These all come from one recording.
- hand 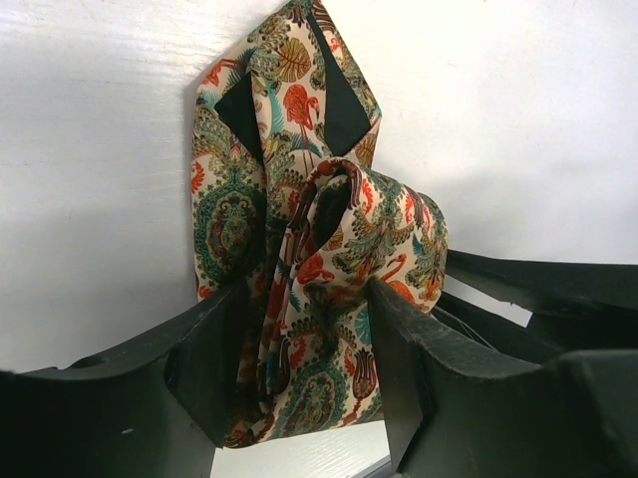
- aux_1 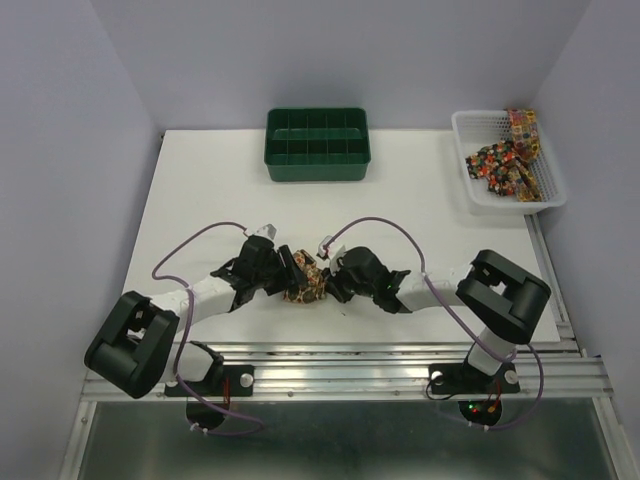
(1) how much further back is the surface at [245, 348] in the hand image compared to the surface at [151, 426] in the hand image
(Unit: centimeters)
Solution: 7.3 cm
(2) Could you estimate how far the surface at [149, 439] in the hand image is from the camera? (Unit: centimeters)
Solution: 7.0 cm
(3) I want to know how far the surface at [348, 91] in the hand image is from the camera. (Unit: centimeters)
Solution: 14.5 cm
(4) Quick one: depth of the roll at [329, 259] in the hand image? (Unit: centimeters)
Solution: 12.3 cm
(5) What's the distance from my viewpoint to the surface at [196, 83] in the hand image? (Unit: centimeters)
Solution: 12.0 cm
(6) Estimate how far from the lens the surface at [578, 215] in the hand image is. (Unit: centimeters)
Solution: 31.9 cm
